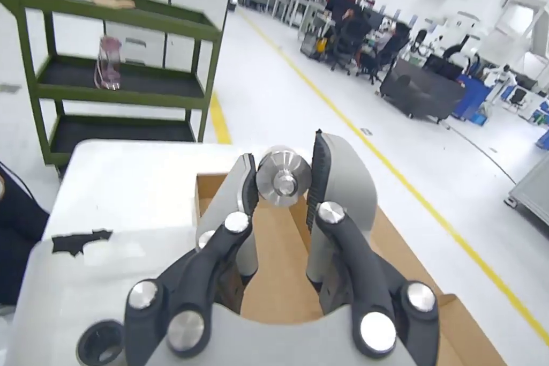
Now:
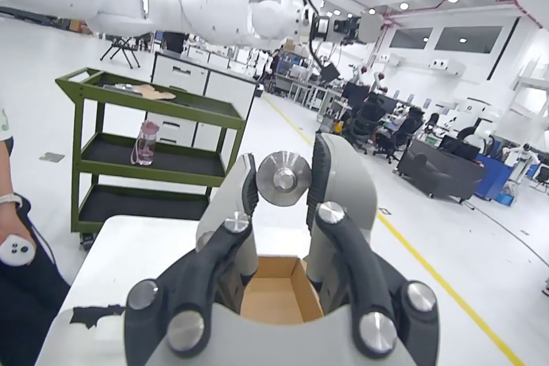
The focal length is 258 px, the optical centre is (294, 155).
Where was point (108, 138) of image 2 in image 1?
[65, 60]
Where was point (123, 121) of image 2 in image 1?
[78, 38]
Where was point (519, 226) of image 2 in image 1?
[489, 145]
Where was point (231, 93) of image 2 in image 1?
[201, 0]
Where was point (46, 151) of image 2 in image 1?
[1, 82]
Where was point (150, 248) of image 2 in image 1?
[132, 172]
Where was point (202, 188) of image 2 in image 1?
[181, 112]
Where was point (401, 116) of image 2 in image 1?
[386, 33]
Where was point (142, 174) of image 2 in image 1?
[110, 98]
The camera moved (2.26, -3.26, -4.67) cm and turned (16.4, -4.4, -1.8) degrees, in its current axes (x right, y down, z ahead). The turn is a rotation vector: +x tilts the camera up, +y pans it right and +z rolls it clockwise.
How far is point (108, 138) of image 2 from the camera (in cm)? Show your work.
Same point in image 1: (65, 60)
Lens distortion: too large to triangulate
Estimated depth ≈ 124.0 cm
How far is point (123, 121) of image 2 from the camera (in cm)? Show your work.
Same point in image 1: (78, 38)
Lens distortion: too large to triangulate
Estimated depth ≈ 238.0 cm
